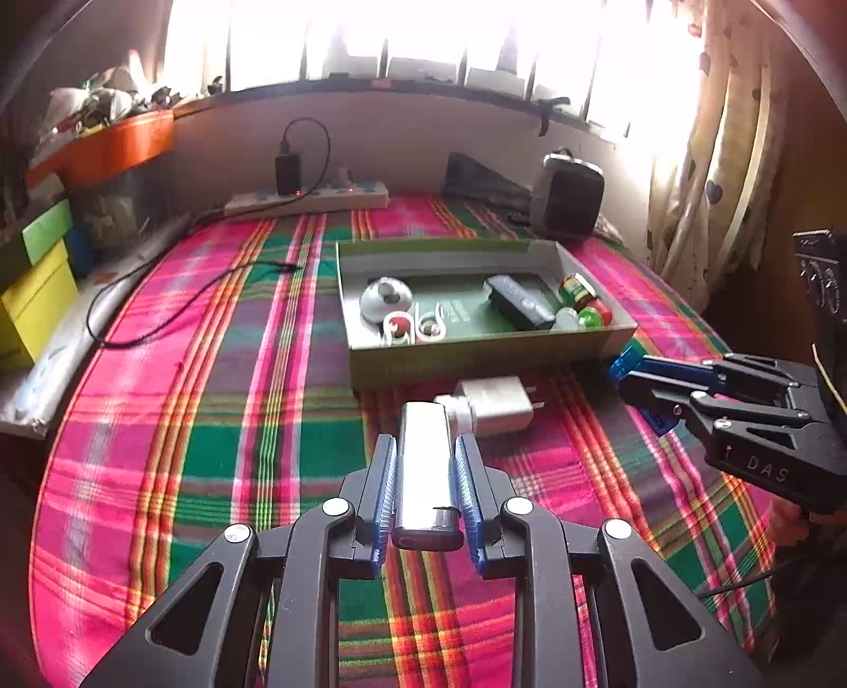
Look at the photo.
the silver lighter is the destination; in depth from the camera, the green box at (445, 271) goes closer
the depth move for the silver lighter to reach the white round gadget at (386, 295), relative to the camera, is farther
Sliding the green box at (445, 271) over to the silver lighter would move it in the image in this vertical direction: down.
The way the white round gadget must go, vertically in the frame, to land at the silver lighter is down.
